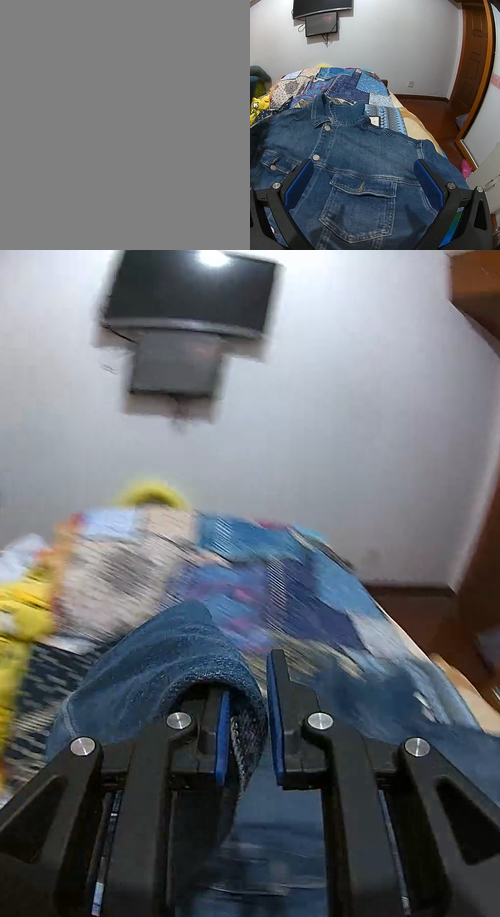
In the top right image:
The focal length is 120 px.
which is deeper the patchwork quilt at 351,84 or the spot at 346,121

the patchwork quilt at 351,84

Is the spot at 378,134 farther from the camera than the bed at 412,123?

nope

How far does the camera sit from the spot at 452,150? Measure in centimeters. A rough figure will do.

~103 cm

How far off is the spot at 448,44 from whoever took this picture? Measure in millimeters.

~1285 mm

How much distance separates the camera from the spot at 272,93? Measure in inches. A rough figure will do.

~19 in

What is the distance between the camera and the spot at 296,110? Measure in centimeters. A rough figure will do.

~31 cm

